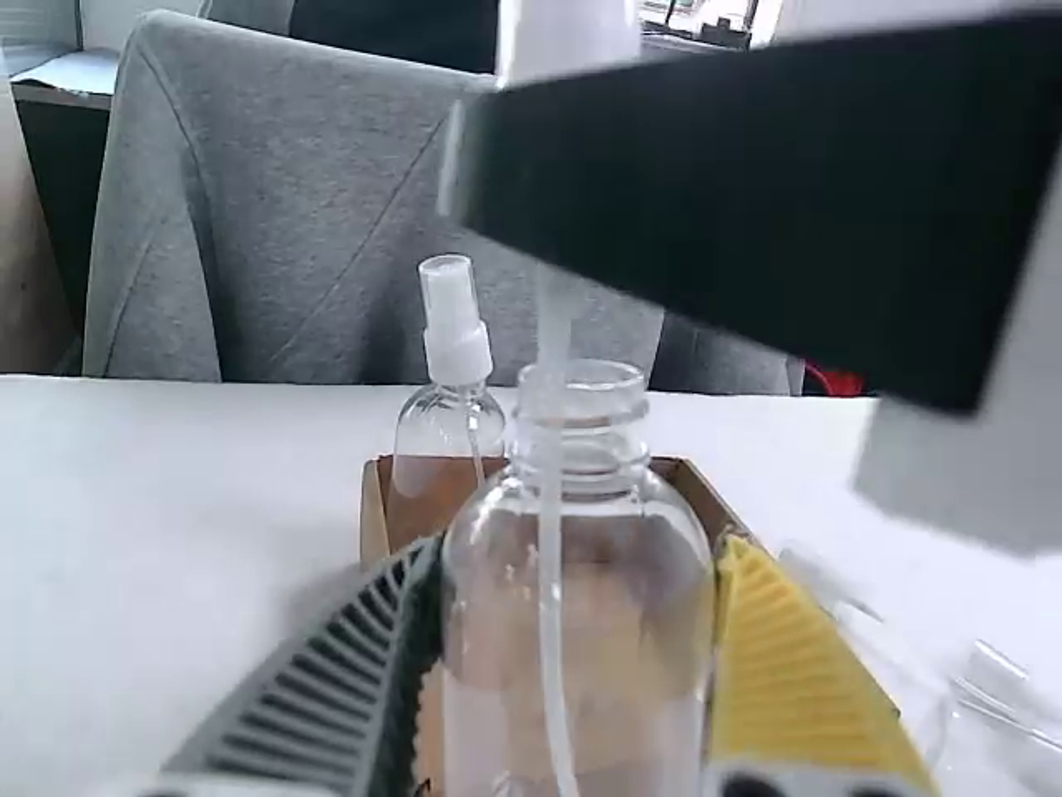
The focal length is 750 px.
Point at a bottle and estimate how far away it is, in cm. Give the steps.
Location: (636, 557)
Edge pixels: (443, 578), (712, 578)
Size in pixels = 712 − 443 = 269 px
Actual size ≈ 4.1 cm
Depth = focal length × actual size / size in pixels = 750 × 4.1 / 269 = 11.4 cm
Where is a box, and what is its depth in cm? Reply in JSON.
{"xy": [385, 538], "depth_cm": 27.0}
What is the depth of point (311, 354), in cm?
50.7
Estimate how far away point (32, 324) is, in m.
1.256
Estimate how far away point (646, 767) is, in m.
0.111
